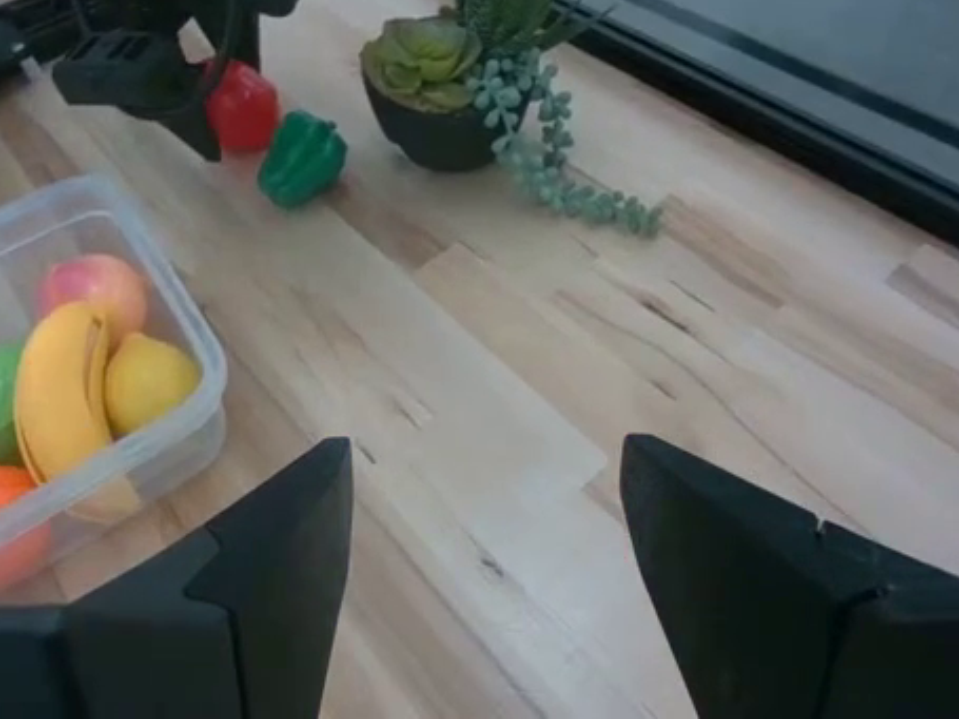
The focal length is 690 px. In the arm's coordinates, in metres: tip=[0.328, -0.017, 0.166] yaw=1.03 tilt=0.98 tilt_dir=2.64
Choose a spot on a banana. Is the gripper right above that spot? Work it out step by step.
Banana: pixel (64, 433)
Where the gripper would land: (483, 671)
Offset right in the picture ≈ -0.167 m
Offset up in the picture ≈ 0.083 m
Picture right, in the arm's axes = (cos(yaw), sin(yaw)) = (cos(1.03), sin(1.03)) = (0.515, 0.857)
Picture up, in the arm's axes = (-sin(yaw), cos(yaw)) = (-0.857, 0.515)
Move = offset right × picture right + offset up × picture up = -0.167 × (0.515, 0.857) + 0.083 × (-0.857, 0.515) = (-0.157, -0.100) m
New position = tip + move = (0.328, -0.017) + (-0.157, -0.100) = (0.171, -0.117) m
Length of the move = √((-0.157)² + (-0.100)²) = 0.186 m
Lined up (within 0.02 m)? 0.186 ≥ 0.02, so no
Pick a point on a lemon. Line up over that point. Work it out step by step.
Lemon: pixel (152, 378)
Where the gripper would land: (483, 671)
Offset right in the picture ≈ -0.141 m
Offset up in the picture ≈ 0.114 m
Picture right, in the arm's axes = (cos(yaw), sin(yaw)) = (cos(1.03), sin(1.03)) = (0.515, 0.857)
Picture up, in the arm's axes = (-sin(yaw), cos(yaw)) = (-0.857, 0.515)
Move = offset right × picture right + offset up × picture up = -0.141 × (0.515, 0.857) + 0.114 × (-0.857, 0.515) = (-0.170, -0.062) m
New position = tip + move = (0.328, -0.017) + (-0.170, -0.062) = (0.158, -0.079) m
Length of the move = √((-0.170)² + (-0.062)²) = 0.181 m
Lined up to begin with (within 0.02 m)? 0.181 ≥ 0.02, so no
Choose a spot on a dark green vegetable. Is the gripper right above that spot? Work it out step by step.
Dark green vegetable: pixel (306, 157)
Where the gripper would land: (483, 671)
Offset right in the picture ≈ -0.088 m
Offset up in the picture ≈ 0.265 m
Picture right, in the arm's axes = (cos(yaw), sin(yaw)) = (cos(1.03), sin(1.03)) = (0.515, 0.857)
Picture up, in the arm's axes = (-sin(yaw), cos(yaw)) = (-0.857, 0.515)
Move = offset right × picture right + offset up × picture up = -0.088 × (0.515, 0.857) + 0.265 × (-0.857, 0.515) = (-0.272, 0.061) m
New position = tip + move = (0.328, -0.017) + (-0.272, 0.061) = (0.056, 0.044) m
Length of the move = √((-0.272)² + 0.061²) = 0.279 m
Lined up (within 0.02 m)? 0.279 ≥ 0.02, so no
